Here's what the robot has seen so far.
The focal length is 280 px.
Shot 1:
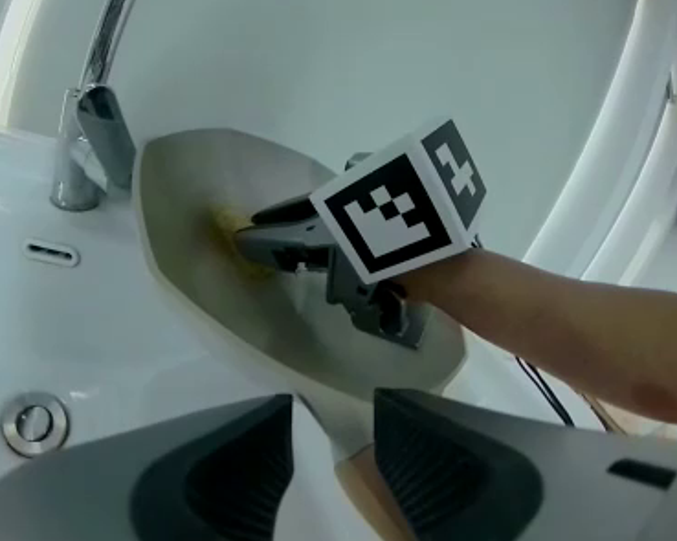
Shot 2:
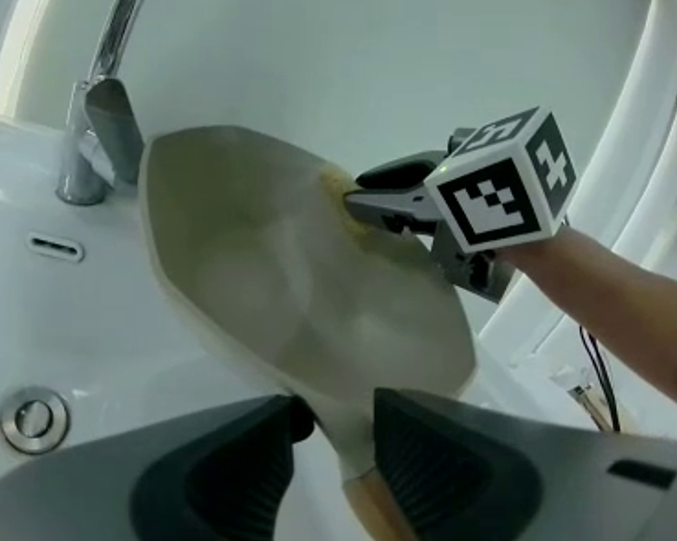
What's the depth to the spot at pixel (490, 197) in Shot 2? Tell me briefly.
Around 0.152 m.
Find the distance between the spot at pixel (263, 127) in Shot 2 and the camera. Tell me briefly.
Around 0.406 m.
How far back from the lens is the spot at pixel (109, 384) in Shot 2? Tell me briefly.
Maybe 0.205 m.
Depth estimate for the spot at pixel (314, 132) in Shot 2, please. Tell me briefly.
Depth: 0.442 m.
